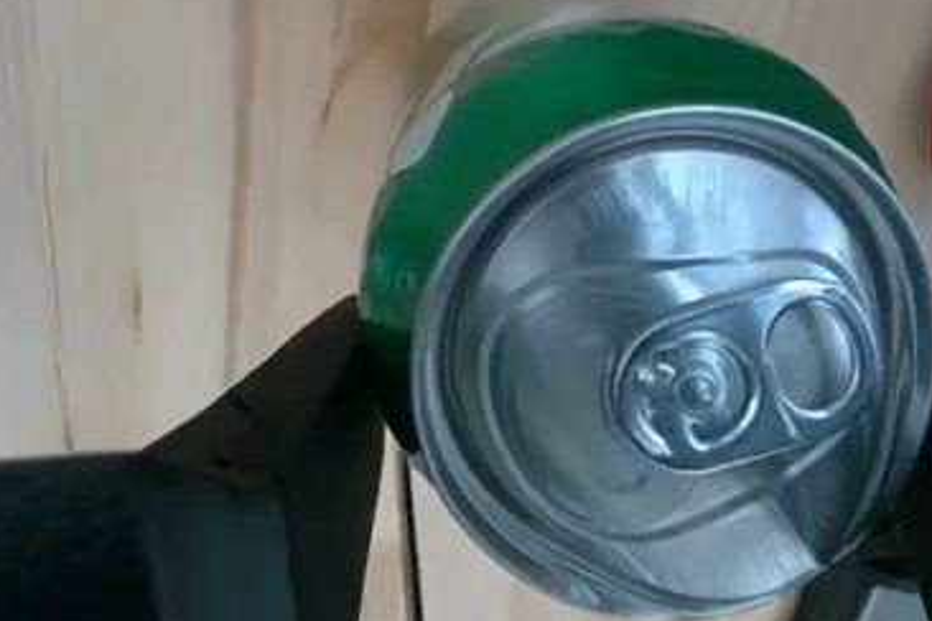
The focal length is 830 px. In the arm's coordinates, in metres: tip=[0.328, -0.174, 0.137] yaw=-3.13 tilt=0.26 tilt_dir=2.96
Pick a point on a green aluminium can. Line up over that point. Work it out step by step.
Green aluminium can: pixel (648, 288)
Where the gripper would land: (634, 339)
Offset right in the picture ~ -0.007 m
Offset up in the picture ~ 0.021 m
Picture right, in the arm's axes = (cos(yaw), sin(yaw)) = (cos(-3.13), sin(-3.13)) = (-1.000, -0.012)
Picture up, in the arm's axes = (-sin(yaw), cos(yaw)) = (0.012, -1.000)
Move = offset right * picture right + offset up * picture up = -0.007 * (-1.000, -0.012) + 0.021 * (0.012, -1.000) = (0.007, -0.021) m
New position = tip + move = (0.328, -0.174) + (0.007, -0.021) = (0.335, -0.195) m
Length of the move = sqrt(0.007**2 + (-0.021)**2) = 0.022 m
Already lined up (within 0.02 m)? 0.022 >= 0.02, so no
